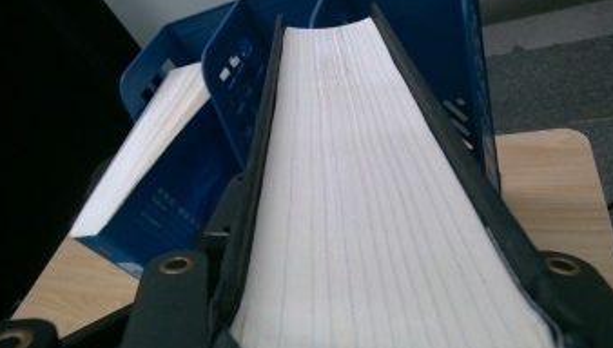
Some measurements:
Operator: So how far away from us is the surface at (365, 292) in this picture? Reply in plain English.
Robot: 0.07 m from the camera.
Operator: So how far away from us is the surface at (515, 82) in this picture? Reply in plain English.
Robot: 1.30 m from the camera.
Operator: So how far away from us is the surface at (243, 38) in this picture? Reply in plain English.
Robot: 0.30 m from the camera.
Operator: So how far away from us is the surface at (550, 46) in this picture? Reply in plain English.
Robot: 1.33 m from the camera.
